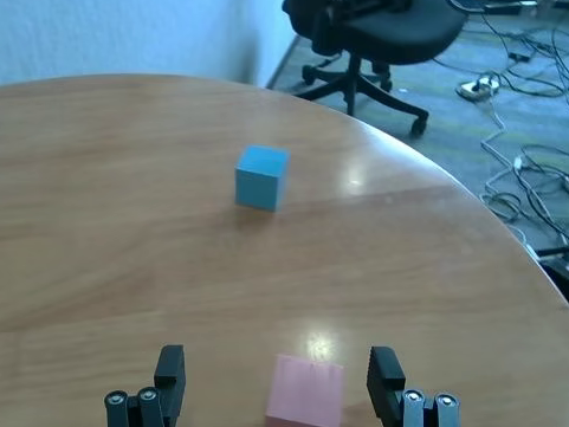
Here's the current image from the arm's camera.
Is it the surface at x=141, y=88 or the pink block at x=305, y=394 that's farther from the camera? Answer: Looking at the surface at x=141, y=88 and the pink block at x=305, y=394, the one further back is the surface at x=141, y=88.
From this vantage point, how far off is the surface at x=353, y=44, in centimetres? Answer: Along the camera's viewing axis, the surface at x=353, y=44 is 157.1cm out.
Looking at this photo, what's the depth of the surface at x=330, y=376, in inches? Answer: The range from the camera to the surface at x=330, y=376 is 7.8in.
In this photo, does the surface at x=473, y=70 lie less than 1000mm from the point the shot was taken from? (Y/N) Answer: N.
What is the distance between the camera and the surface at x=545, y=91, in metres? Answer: From the viewpoint of this photo, the surface at x=545, y=91 is 2.341m away.
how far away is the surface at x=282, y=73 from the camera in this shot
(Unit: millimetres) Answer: The range from the camera to the surface at x=282, y=73 is 2226mm.
